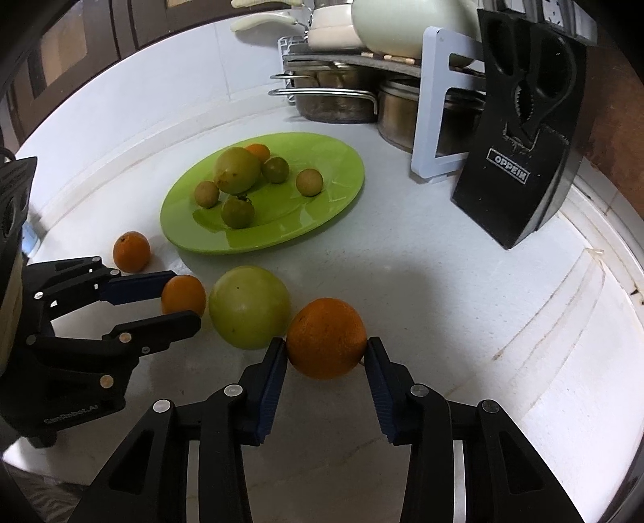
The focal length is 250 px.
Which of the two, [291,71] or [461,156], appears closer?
[461,156]

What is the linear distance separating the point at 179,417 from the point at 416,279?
16.6 centimetres

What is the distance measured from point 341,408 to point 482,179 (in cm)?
21.4

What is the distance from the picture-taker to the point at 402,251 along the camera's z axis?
189 millimetres

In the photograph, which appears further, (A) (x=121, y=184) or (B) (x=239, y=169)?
(A) (x=121, y=184)

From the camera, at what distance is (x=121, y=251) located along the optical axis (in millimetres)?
172

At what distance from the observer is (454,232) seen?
19.9 cm

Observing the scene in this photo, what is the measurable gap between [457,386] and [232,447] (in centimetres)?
13.0

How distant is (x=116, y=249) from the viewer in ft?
0.567

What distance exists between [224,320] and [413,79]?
35.1 cm

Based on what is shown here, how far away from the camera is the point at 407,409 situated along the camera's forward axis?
7.1 centimetres

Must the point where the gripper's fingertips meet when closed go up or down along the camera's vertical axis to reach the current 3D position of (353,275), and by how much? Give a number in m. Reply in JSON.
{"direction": "up", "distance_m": 0.037}

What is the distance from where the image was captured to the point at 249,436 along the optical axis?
6.3 cm

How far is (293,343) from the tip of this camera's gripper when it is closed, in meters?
0.025

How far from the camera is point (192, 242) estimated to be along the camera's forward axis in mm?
187

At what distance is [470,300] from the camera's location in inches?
6.26

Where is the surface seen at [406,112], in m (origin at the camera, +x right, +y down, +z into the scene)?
(0.099, -0.201, 0.243)

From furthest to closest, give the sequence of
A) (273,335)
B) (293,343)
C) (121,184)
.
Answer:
(121,184)
(273,335)
(293,343)

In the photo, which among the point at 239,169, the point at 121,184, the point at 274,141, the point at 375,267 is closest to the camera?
the point at 375,267

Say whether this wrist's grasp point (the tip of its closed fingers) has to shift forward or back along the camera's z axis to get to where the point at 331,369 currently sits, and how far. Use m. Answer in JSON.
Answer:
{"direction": "back", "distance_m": 0.024}

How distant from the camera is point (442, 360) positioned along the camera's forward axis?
0.447 ft

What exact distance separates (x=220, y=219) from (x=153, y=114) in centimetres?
40.1

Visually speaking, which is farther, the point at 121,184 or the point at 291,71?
the point at 121,184

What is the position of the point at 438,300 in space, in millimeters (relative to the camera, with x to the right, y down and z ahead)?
(79, 17, 161)

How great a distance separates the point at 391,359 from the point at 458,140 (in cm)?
26.9

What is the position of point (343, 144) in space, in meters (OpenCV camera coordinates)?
(0.021, -0.153, 0.259)

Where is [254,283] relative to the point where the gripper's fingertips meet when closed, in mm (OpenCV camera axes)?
(-39, -33, 0)
